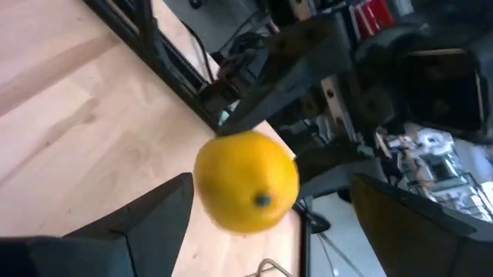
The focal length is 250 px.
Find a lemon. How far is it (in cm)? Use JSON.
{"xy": [245, 171], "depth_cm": 10.4}
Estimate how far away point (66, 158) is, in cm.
27.2
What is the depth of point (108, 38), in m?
0.377
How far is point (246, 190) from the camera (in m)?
0.102
